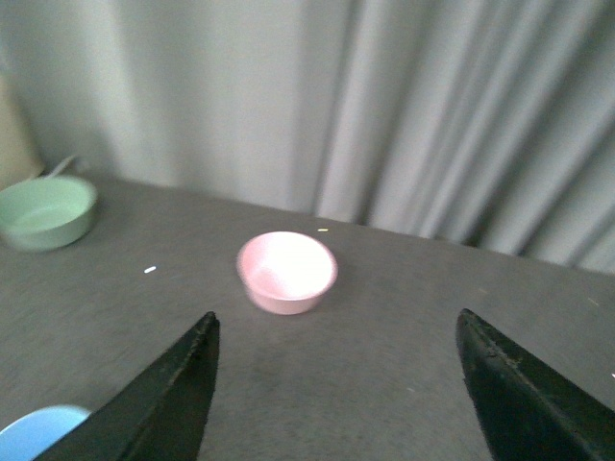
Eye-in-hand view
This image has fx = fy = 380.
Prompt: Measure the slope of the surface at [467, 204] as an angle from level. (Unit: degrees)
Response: About 86°.

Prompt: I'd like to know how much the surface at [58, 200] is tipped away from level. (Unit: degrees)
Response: About 44°.

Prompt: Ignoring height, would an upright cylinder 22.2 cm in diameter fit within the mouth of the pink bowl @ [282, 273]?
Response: No.

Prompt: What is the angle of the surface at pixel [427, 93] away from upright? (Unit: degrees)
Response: About 3°.

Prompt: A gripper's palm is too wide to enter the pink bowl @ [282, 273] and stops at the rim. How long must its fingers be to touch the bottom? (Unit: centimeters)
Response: About 4.3 cm.

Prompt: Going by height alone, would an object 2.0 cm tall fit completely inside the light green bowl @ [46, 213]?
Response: Yes.

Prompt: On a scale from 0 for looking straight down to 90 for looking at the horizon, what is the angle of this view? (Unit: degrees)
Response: About 51°.

